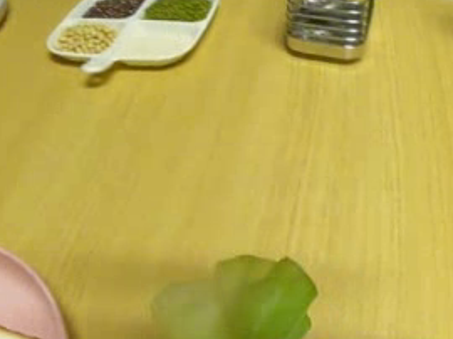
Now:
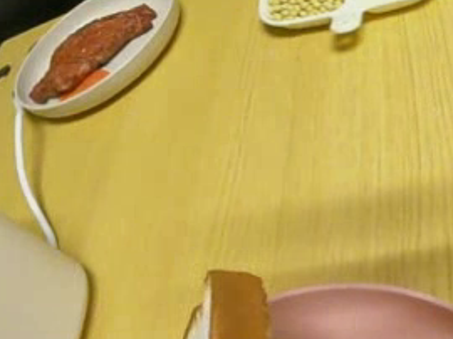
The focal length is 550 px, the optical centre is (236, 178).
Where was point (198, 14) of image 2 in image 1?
[14, 24]
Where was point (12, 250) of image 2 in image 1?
out of view
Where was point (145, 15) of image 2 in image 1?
out of view
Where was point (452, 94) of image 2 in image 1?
[136, 141]
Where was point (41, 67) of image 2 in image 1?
out of view
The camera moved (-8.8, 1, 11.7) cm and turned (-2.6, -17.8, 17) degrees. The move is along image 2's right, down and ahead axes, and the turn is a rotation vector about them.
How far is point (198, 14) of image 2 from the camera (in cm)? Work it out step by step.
Match in image 1: (14, 24)
Lens distortion: too large to triangulate
Depth ≈ 51.7 cm
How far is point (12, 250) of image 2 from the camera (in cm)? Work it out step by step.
Match in image 1: out of view, so can't triangulate
Depth ≈ 27.1 cm
